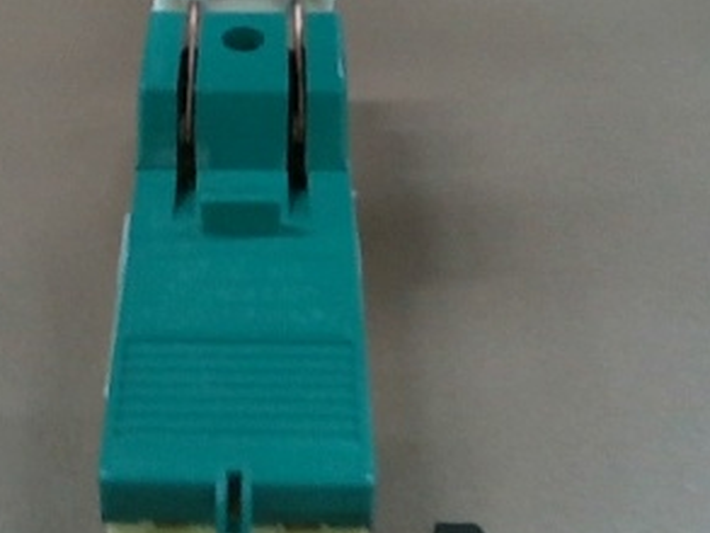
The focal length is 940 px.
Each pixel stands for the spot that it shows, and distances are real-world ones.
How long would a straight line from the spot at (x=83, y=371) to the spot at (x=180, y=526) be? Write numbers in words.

two inches

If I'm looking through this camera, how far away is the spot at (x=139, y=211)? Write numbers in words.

seven inches

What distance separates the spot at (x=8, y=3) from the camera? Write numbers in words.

eleven inches

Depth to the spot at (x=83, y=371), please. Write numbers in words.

seven inches

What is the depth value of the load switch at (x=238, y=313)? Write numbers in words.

six inches

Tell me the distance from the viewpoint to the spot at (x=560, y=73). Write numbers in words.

eleven inches

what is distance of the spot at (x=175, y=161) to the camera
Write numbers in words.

seven inches

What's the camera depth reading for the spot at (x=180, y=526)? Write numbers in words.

six inches

